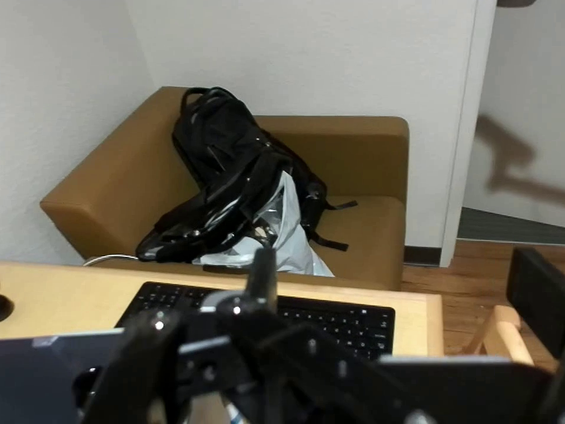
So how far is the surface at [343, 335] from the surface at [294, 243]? roughly 32.2 cm
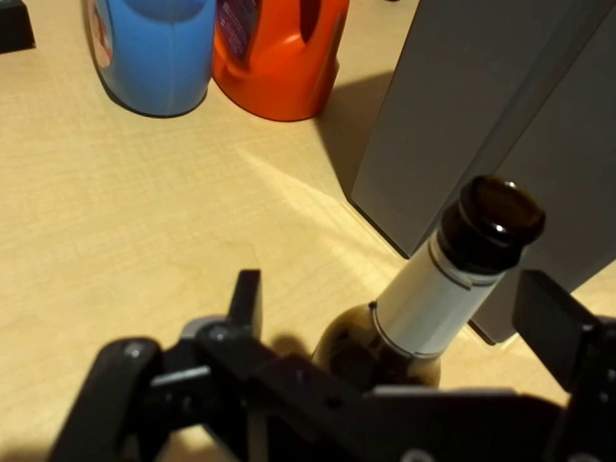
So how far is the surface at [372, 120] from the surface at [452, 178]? roughly 23.0 cm
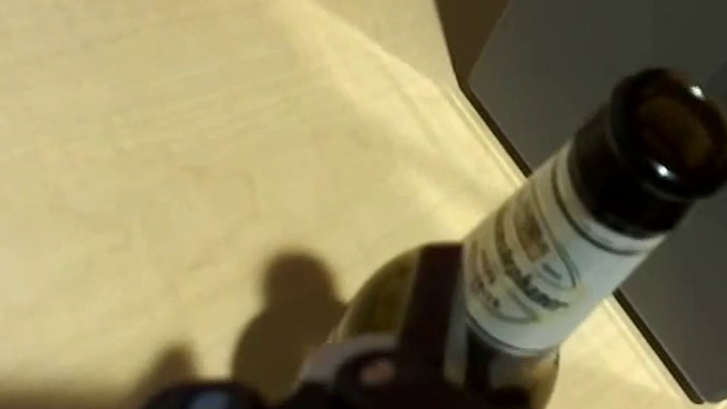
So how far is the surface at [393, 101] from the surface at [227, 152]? roughly 8.1 cm
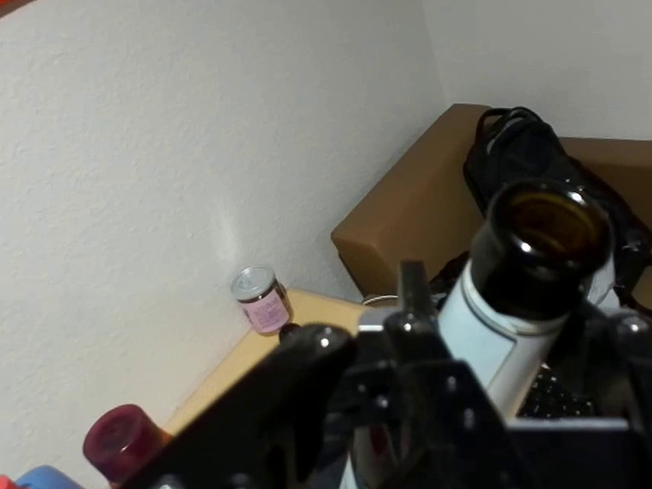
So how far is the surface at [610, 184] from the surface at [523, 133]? roughly 27.5 cm
